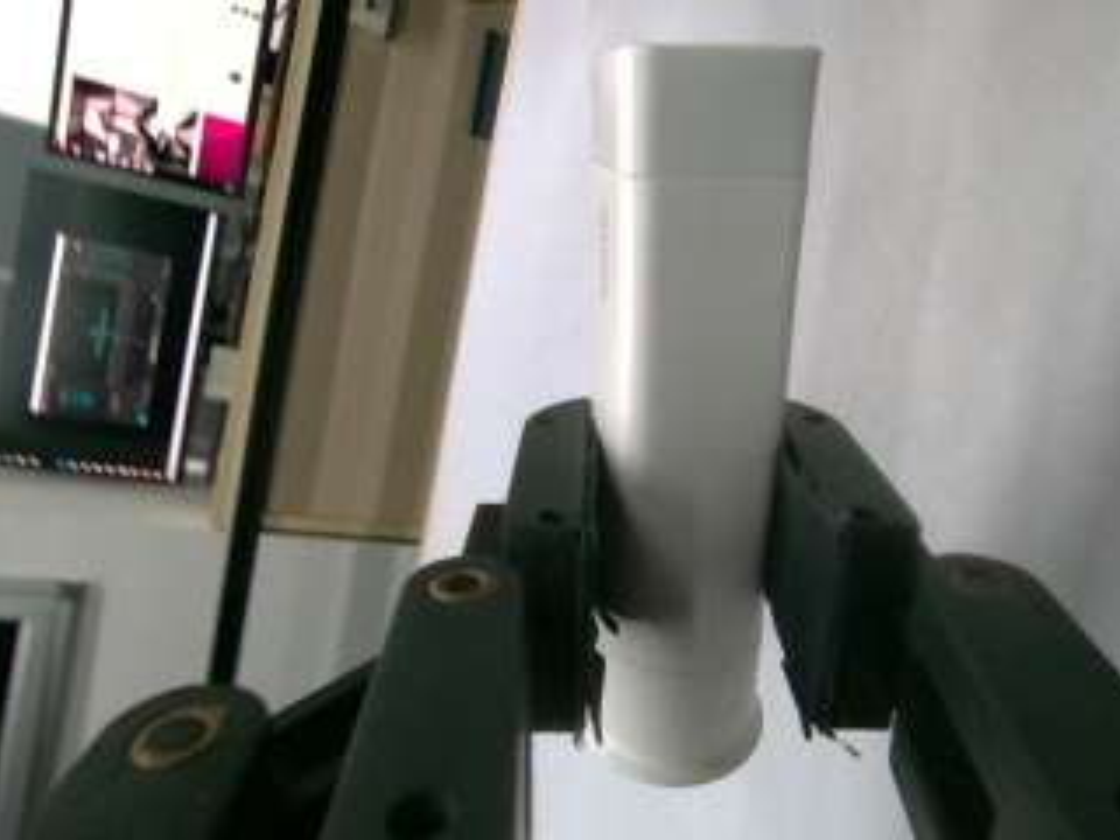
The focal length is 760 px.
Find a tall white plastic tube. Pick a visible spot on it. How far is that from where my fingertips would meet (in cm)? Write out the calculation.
Where the fingertips would meet: pixel (661, 470), depth ≈ 11.4 cm
Tall white plastic tube: pixel (701, 106), depth ≈ 7.5 cm
Forward = object depth - fingertip depth = 7.5 - 11.4 = -3.9 cm
Right of the fingertips ≈ 0.1 cm
Down from the fingertips ≈ -3.9 cm
Total distance = √(forward² + right² + down²) = √((-3.9)² + 0.1² + (-3.9)²) = 5.5 cm
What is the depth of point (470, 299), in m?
0.452
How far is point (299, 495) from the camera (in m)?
1.436
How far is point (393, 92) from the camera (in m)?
1.429
